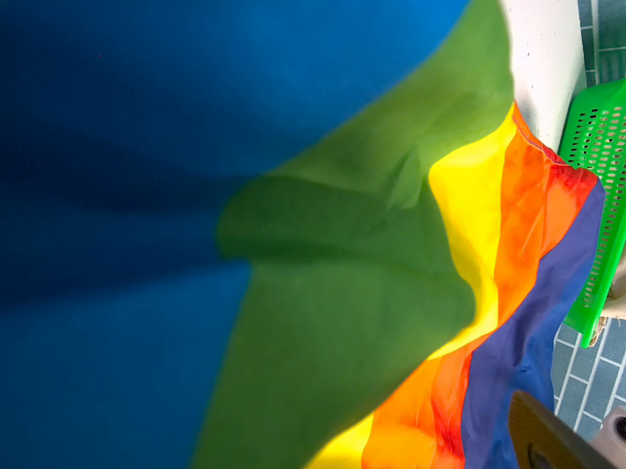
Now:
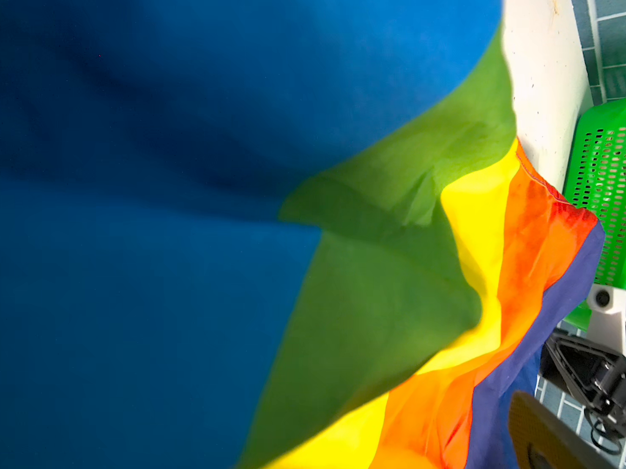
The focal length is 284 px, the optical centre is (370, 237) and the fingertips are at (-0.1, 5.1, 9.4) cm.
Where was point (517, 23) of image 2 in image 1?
out of view
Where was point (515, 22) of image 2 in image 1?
out of view
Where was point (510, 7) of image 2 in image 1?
out of view
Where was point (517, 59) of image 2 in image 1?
[514, 18]
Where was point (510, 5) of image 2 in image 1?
out of view
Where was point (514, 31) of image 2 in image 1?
out of view
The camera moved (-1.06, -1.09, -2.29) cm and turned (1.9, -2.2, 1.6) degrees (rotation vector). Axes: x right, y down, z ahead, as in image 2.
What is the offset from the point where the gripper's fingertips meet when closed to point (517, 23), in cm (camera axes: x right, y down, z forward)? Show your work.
Same point in image 1: out of view, so can't triangulate
Depth ≈ 21.8 cm
Right of the camera ≈ 11.3 cm
Down from the camera ≈ -15.5 cm
Offset = (right, down, depth) - fingertips = (11.3, -15.5, 21.8) - (-0.1, 5.1, 9.4) = (11.4, -20.6, 12.4) cm
Between the fingers? no
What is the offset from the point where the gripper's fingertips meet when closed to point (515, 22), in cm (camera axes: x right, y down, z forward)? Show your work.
Same point in image 1: out of view, so can't triangulate
Depth ≈ 21.4 cm
Right of the camera ≈ 10.9 cm
Down from the camera ≈ -15.2 cm
Offset = (right, down, depth) - fingertips = (10.9, -15.2, 21.4) - (-0.1, 5.1, 9.4) = (11.0, -20.3, 12.0) cm
Between the fingers? no
